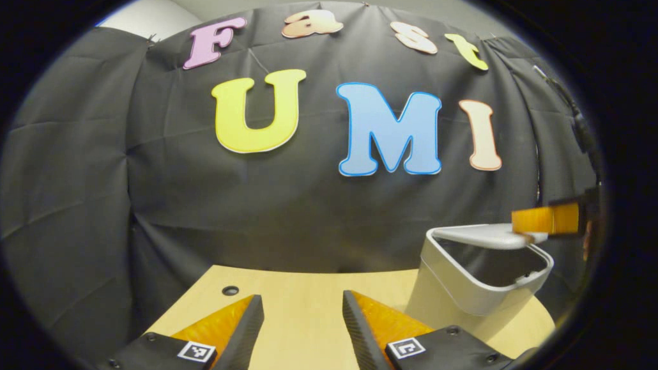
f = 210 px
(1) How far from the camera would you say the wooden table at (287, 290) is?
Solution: 55.7 centimeters
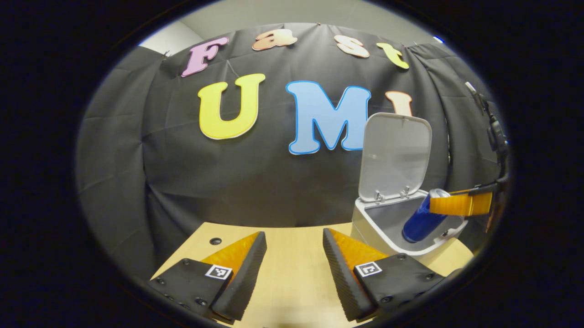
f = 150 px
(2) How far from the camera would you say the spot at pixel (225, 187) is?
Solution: 60.1 centimeters
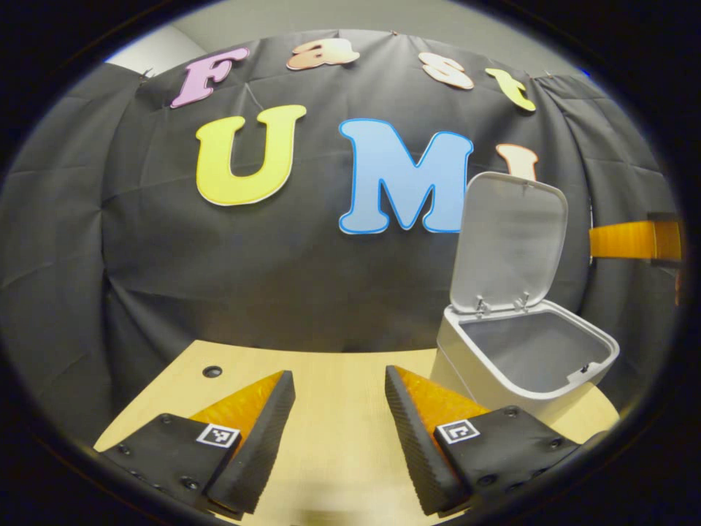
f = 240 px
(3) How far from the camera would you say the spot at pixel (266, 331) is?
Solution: 61.9 centimeters
